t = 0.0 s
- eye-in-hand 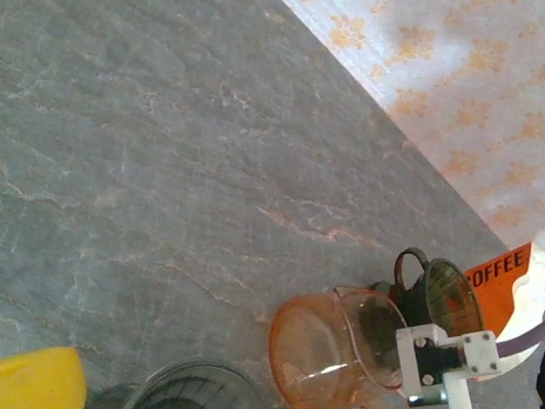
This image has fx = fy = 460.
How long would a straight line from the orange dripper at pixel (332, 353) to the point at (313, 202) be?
16 centimeters
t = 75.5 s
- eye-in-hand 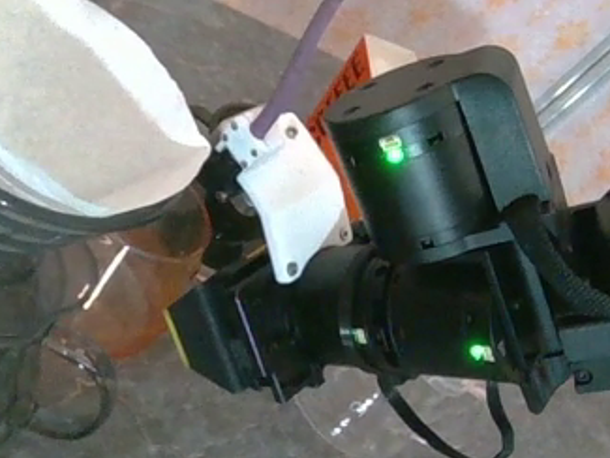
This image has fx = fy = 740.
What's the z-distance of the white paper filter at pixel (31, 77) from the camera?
24 centimeters
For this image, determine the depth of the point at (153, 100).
27 centimeters
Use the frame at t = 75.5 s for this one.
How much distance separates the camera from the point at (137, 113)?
26 centimeters
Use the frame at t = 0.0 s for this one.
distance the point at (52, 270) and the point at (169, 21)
27 centimeters
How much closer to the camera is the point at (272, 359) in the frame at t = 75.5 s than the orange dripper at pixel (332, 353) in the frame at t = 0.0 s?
9 centimeters
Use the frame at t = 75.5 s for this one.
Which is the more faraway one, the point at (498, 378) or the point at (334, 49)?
the point at (334, 49)
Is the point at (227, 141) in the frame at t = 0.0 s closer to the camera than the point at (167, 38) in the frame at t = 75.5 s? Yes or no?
yes
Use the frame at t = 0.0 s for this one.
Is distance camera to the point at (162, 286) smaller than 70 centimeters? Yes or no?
yes
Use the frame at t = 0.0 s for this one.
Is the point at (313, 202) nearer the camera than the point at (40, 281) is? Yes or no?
no
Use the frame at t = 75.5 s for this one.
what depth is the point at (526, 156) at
25 centimeters
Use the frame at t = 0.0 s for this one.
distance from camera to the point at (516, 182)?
73 centimeters
